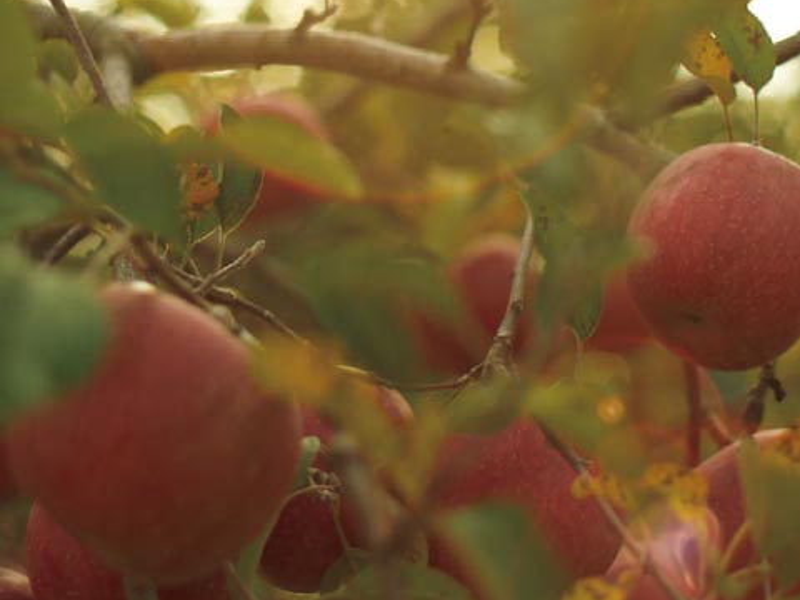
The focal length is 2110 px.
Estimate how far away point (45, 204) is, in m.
0.596
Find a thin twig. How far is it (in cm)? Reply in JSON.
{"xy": [512, 310], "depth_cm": 82.4}
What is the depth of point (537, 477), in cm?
84.8
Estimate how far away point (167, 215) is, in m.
0.619
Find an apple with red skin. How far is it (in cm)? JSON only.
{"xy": [162, 444], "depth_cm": 63.5}
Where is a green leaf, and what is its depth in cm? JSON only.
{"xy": [292, 154], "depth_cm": 61.1}
